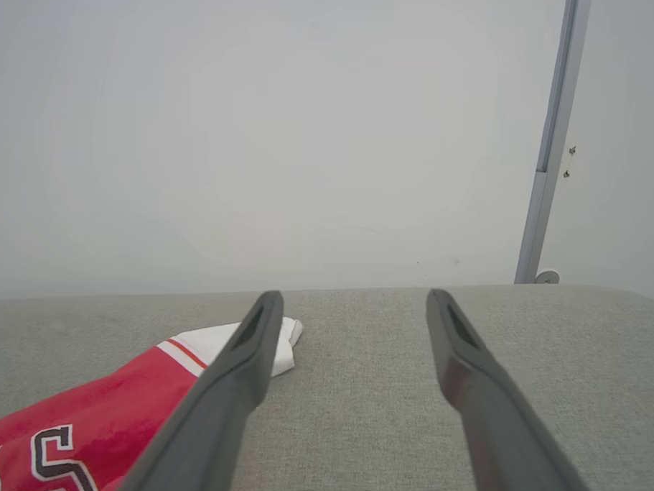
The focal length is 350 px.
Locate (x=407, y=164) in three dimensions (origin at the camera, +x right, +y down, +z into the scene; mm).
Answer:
(120, -120, 526)

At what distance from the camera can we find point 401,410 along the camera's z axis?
268mm

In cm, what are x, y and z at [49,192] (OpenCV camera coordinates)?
(-43.7, -8.4, 57.9)

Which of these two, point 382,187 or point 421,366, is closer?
point 421,366

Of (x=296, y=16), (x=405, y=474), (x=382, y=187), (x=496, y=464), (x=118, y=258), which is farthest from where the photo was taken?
(x=118, y=258)

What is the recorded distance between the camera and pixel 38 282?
0.661 m

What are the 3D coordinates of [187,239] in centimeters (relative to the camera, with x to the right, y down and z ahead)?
(-22.7, -0.9, 60.2)

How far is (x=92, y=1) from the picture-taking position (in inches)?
18.03

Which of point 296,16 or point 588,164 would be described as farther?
point 588,164

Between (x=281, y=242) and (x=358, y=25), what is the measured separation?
0.333 meters

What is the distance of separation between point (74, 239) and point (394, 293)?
0.539 m

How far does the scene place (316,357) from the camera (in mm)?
326

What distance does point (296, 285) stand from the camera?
627mm

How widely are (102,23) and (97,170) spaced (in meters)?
0.204

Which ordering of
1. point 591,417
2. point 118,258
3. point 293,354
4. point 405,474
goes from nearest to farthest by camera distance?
point 405,474 < point 591,417 < point 293,354 < point 118,258

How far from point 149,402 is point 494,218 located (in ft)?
1.682

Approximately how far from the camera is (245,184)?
55.4cm

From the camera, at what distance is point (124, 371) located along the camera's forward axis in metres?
0.281

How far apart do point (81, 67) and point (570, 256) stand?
2.783 ft

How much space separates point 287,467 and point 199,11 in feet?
1.679

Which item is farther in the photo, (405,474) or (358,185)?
(358,185)

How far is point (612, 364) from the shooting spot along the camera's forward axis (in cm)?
29.7

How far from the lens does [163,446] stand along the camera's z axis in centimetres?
6.4
